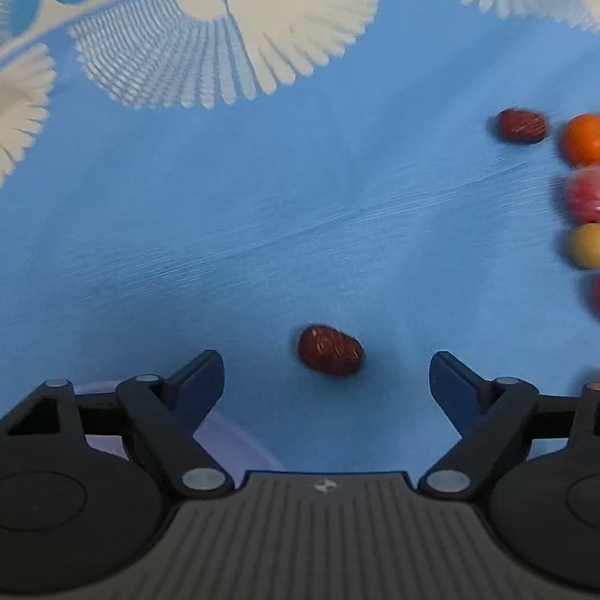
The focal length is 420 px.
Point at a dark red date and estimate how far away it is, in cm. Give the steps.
Pixel: (330, 349)
Edges: (298, 338), (362, 365)
Size in pixels = √((362 - 298)² + (365 - 338)²) = 69 px
Real size ≈ 3.3 cm
Depth = focal length · real size / size in pixels = 420 · 3.3 / 69 = 20.1 cm
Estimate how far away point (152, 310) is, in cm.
21.7
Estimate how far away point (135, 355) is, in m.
0.208
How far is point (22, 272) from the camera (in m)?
0.234
